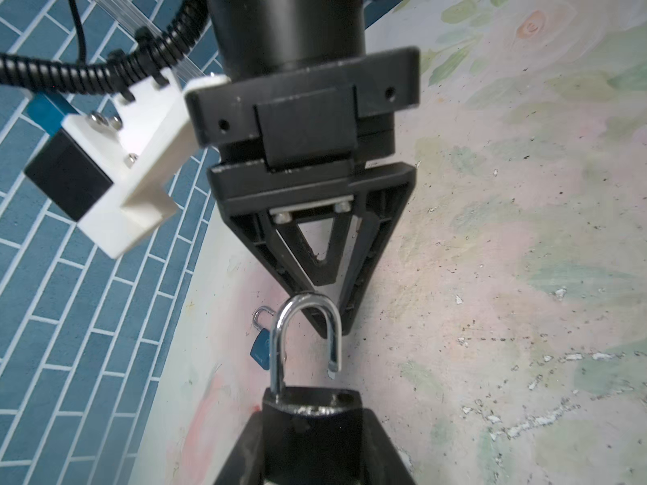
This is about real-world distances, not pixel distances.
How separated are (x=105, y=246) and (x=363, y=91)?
0.13m

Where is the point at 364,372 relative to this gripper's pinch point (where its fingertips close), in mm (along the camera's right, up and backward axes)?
(44, -58, -162)

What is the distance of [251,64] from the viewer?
0.314 ft

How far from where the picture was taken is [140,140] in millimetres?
127

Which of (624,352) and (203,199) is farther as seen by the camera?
(203,199)

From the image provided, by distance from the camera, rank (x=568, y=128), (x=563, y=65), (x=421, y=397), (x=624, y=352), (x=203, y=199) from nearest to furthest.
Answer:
(x=624, y=352)
(x=421, y=397)
(x=568, y=128)
(x=563, y=65)
(x=203, y=199)

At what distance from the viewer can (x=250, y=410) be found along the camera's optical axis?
32.0 centimetres

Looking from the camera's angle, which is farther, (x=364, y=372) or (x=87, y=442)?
(x=87, y=442)

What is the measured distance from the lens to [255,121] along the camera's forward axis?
0.267ft

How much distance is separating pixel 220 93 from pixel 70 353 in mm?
565

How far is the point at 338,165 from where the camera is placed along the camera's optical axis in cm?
9.1

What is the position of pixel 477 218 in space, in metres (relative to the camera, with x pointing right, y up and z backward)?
(0.136, 0.018, -0.249)

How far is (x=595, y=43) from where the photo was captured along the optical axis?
254 mm

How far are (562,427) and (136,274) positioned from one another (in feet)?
2.07

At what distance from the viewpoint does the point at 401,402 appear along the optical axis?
0.726ft

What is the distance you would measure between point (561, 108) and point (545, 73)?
45 mm

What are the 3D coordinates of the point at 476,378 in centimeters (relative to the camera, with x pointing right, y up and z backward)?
(11.3, -9.4, -19.9)

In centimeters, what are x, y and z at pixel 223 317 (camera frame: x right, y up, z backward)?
(-16.7, -11.9, -43.8)

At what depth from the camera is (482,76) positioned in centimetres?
31.3

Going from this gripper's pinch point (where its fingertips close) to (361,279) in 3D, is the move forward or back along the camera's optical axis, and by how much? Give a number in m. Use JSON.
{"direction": "forward", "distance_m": 0.034}

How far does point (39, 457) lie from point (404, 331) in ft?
1.88

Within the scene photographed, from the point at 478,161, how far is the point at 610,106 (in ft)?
0.29

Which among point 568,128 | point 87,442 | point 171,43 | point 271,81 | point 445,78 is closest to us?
point 271,81

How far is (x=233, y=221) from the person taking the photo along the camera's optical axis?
96 millimetres

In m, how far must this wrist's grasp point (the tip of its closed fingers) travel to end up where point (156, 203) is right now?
0.12

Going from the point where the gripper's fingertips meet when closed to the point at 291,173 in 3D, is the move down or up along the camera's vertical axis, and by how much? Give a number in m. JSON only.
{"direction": "up", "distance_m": 0.079}

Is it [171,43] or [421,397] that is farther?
[421,397]
